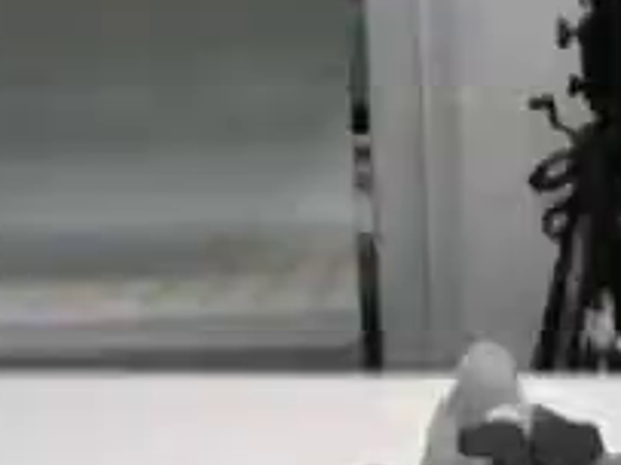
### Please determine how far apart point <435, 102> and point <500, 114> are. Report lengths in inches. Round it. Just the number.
4

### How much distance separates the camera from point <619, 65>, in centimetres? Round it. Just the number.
98

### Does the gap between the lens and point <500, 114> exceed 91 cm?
Yes.

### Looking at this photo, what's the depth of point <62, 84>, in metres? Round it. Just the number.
1.41

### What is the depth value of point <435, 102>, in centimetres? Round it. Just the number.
145

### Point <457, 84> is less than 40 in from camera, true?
No.

